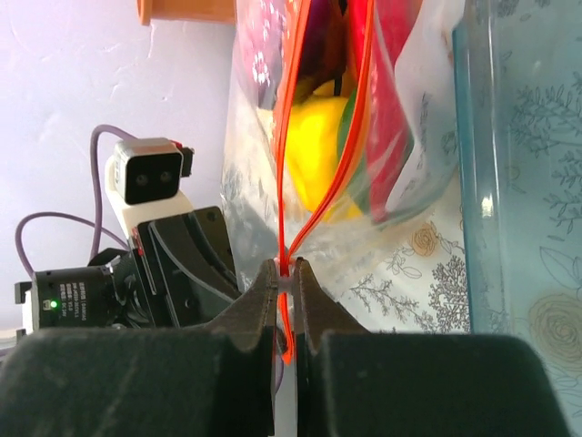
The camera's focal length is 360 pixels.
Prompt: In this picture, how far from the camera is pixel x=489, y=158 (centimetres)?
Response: around 21.3 centimetres

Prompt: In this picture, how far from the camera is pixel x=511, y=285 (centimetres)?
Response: around 20.6 centimetres

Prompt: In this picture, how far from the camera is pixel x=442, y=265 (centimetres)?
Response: around 25.2 centimetres

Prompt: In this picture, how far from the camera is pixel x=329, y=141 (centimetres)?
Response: around 21.1 centimetres

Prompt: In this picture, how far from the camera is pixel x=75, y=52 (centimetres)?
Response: around 57.2 centimetres

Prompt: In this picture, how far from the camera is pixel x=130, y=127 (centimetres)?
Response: around 64.7 centimetres

